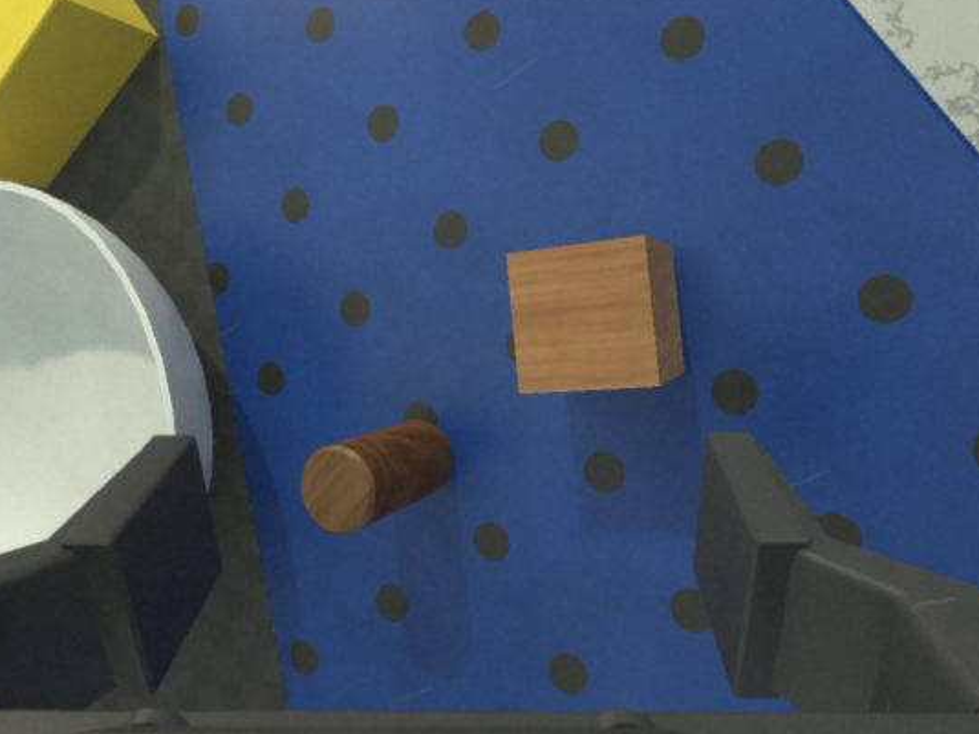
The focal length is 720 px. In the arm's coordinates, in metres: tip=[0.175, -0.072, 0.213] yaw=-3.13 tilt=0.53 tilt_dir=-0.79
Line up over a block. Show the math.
Block: pixel (595, 315)
Spot straight below the gripper: (651, 392)
Error right in the image ~ -0.007 m
Error up in the image ~ 0.025 m
Image right, in the arm's axes = (cos(yaw), sin(yaw)) = (cos(-3.13), sin(-3.13)) = (-1.000, -0.012)
Image up, in the arm's axes = (-sin(yaw), cos(yaw)) = (0.012, -1.000)
Move = error right * image right + error up * image up = -0.007 * (-1.000, -0.012) + 0.025 * (0.012, -1.000) = (0.007, -0.025) m
New position = tip + move = (0.175, -0.072) + (0.007, -0.025) = (0.182, -0.097) m
Length of the move = sqrt(0.007**2 + (-0.025)**2) = 0.026 m
Already lined up (within 0.02 m)? 0.026 >= 0.02, so no
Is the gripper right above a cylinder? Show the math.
Cylinder: pixel (374, 474)
Spot straight below the gripper: (651, 392)
Error right in the image ~ -0.071 m
Error up in the image ~ -0.021 m
Image right, in the arm's axes = (cos(yaw), sin(yaw)) = (cos(-3.13), sin(-3.13)) = (-1.000, -0.012)
Image up, in the arm's axes = (-sin(yaw), cos(yaw)) = (0.012, -1.000)
Move = error right * image right + error up * image up = -0.071 * (-1.000, -0.012) + (-0.021) * (0.012, -1.000) = (0.071, 0.022) m
New position = tip + move = (0.175, -0.072) + (0.071, 0.022) = (0.246, -0.050) m
Length of the move = sqrt(0.071**2 + 0.022**2) = 0.074 m
Lined up (within 0.02 m)? 0.074 >= 0.02, so no
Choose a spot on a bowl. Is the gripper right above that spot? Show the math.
Bowl: pixel (39, 368)
Spot straight below the gripper: (651, 392)
Error right in the image ~ -0.284 m
Error up in the image ~ 0.000 m
Image right, in the arm's axes = (cos(yaw), sin(yaw)) = (cos(-3.13), sin(-3.13)) = (-1.000, -0.012)
Image up, in the arm's axes = (-sin(yaw), cos(yaw)) = (0.012, -1.000)
Move = error right * image right + error up * image up = -0.284 * (-1.000, -0.012) + 0.000 * (0.012, -1.000) = (0.284, 0.003) m
New position = tip + move = (0.175, -0.072) + (0.284, 0.003) = (0.459, -0.069) m
Length of the move = sqrt(0.284**2 + 0.003**2) = 0.284 m
Lined up (within 0.02 m)? 0.284 >= 0.02, so no
